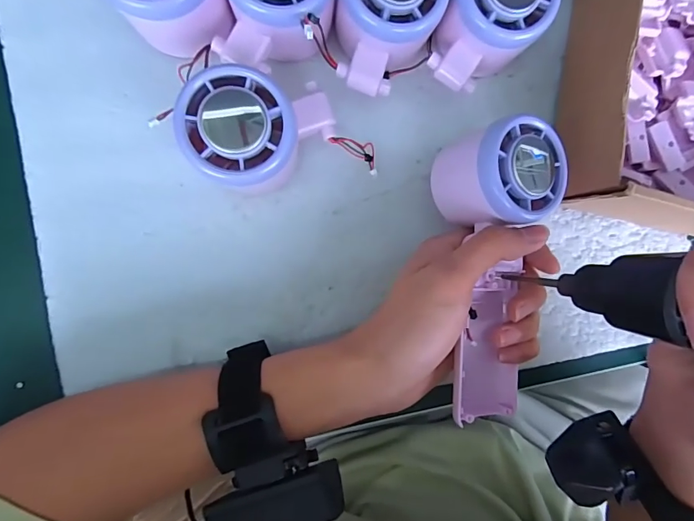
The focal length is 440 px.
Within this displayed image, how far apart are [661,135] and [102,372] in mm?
359

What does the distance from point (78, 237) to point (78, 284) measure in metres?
0.027

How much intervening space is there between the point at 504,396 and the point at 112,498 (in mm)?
213

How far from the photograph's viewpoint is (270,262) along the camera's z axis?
10.59 inches

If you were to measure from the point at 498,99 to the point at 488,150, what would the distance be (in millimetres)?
82

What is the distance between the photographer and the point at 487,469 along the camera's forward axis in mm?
380

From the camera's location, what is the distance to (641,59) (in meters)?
0.249

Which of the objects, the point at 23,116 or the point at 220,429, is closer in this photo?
the point at 220,429

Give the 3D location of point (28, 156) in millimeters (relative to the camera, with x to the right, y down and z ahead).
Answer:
(-171, -56, 259)

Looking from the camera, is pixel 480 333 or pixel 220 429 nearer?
pixel 220 429

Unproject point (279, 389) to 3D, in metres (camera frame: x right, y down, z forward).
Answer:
(-0.032, 0.064, 0.222)

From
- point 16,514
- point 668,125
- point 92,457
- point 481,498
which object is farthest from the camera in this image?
point 481,498

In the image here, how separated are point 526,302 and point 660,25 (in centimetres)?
18.2

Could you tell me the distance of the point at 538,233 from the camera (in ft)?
0.723

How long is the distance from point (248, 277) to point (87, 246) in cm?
9.0

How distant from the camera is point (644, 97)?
24.9cm

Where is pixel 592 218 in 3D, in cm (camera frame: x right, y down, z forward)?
(16.5, -2.8, 28.1)

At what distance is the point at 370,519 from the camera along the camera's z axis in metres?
0.351

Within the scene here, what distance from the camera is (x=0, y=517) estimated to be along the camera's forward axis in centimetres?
19.6

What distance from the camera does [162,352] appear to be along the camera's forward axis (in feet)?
0.872

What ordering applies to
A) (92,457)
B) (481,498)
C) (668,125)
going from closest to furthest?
(92,457), (668,125), (481,498)

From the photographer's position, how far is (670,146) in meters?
0.252
